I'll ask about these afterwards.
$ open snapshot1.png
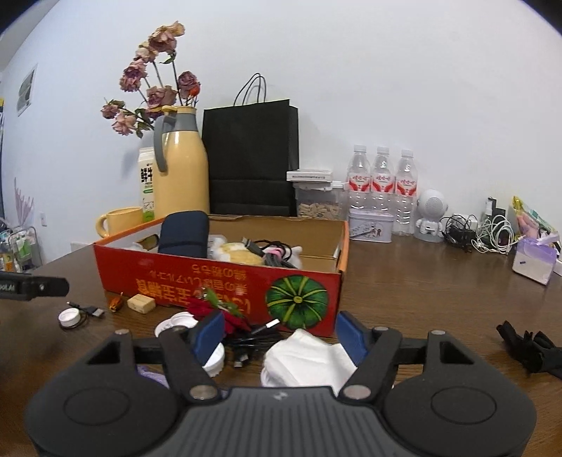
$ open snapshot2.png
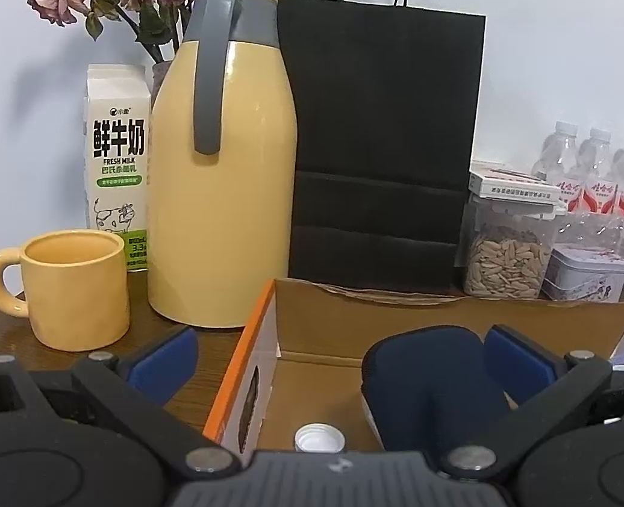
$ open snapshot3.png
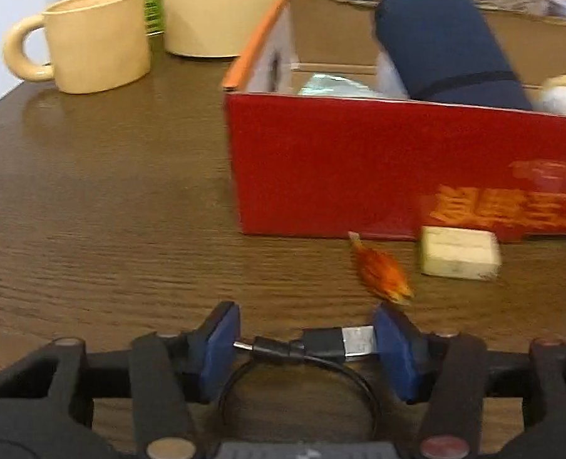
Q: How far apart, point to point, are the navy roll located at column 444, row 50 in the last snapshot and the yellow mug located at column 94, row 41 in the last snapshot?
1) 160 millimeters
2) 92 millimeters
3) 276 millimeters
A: 3) 276 millimeters
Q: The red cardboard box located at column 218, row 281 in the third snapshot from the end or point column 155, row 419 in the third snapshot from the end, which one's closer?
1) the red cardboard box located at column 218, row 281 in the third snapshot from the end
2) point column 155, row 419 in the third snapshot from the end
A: 2) point column 155, row 419 in the third snapshot from the end
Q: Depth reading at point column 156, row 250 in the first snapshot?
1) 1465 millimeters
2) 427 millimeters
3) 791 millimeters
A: 2) 427 millimeters
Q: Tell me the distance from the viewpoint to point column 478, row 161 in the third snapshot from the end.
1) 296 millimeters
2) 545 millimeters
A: 2) 545 millimeters
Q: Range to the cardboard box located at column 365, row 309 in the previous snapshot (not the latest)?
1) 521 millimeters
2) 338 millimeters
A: 2) 338 millimeters
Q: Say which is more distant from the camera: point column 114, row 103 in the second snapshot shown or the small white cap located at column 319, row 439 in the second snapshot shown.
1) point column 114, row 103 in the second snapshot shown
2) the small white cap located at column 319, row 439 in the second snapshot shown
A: 1) point column 114, row 103 in the second snapshot shown
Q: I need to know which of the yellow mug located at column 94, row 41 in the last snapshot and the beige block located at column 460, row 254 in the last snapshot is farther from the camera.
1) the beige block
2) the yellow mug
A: 2) the yellow mug
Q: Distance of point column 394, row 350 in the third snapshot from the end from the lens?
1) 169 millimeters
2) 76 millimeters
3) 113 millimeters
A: 2) 76 millimeters
